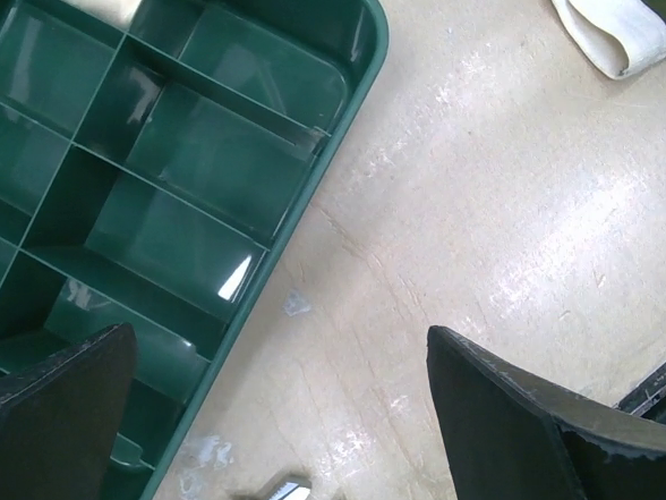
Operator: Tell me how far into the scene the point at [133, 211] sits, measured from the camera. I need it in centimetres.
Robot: 29.8 cm.
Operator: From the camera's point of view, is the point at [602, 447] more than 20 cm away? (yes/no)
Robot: No.
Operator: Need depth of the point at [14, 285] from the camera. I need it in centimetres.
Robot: 24.2 cm.
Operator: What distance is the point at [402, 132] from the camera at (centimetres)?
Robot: 30.3 cm.
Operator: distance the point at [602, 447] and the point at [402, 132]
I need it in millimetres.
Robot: 257 mm.
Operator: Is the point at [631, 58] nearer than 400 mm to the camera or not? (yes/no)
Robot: Yes.
